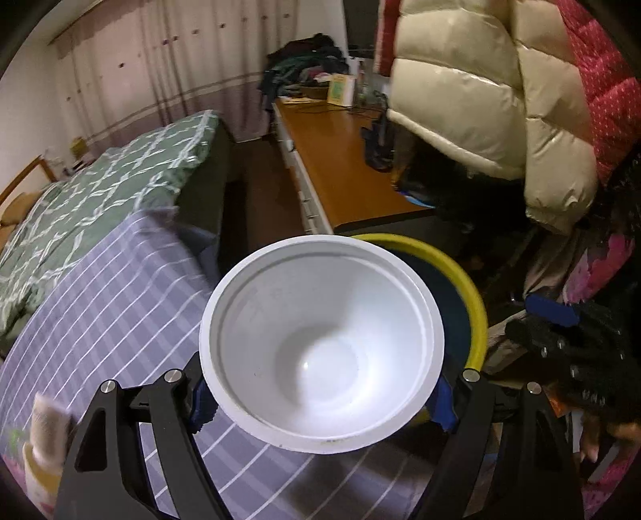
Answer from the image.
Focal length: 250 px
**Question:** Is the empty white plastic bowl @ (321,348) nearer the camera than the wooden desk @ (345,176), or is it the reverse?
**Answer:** empty white plastic bowl

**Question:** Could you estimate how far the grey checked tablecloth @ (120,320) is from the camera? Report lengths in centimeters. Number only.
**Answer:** 18.9

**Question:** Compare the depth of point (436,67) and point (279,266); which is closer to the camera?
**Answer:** point (279,266)

